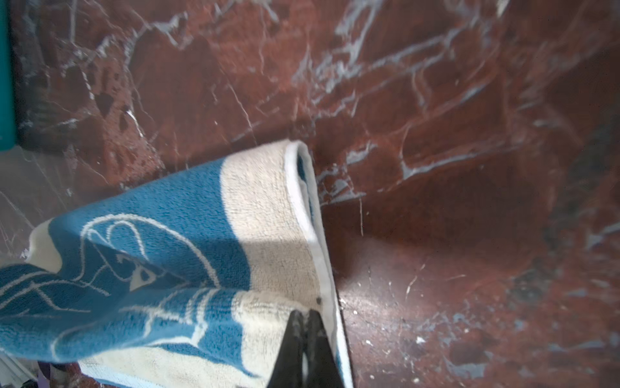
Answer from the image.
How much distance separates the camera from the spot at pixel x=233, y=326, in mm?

118 millimetres

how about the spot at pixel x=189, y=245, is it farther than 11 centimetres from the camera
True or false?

true

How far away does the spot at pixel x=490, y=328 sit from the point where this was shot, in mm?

110 millimetres

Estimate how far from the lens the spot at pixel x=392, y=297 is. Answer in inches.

5.0 inches

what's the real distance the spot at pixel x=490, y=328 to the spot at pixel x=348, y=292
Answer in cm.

7.2 centimetres

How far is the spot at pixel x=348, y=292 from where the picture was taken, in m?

0.138 metres

